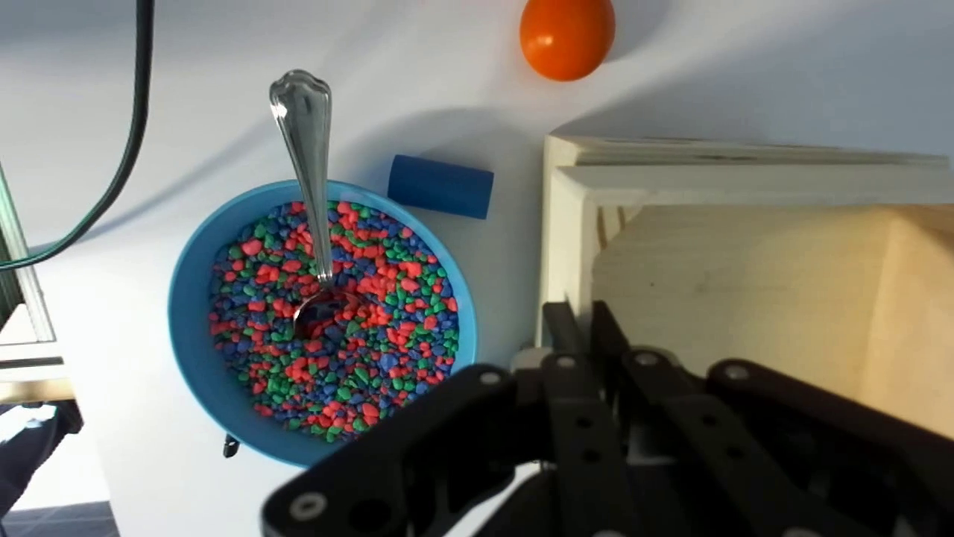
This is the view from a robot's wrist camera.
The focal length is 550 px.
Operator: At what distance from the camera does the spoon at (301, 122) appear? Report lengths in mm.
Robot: 228 millimeters
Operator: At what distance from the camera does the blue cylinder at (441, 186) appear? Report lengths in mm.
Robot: 321 millimeters
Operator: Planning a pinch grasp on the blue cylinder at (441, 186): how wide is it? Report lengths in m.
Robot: 0.030 meters
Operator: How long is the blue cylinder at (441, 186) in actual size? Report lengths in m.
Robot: 0.061 meters
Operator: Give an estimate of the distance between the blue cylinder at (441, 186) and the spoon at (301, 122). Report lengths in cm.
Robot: 10.7 centimeters
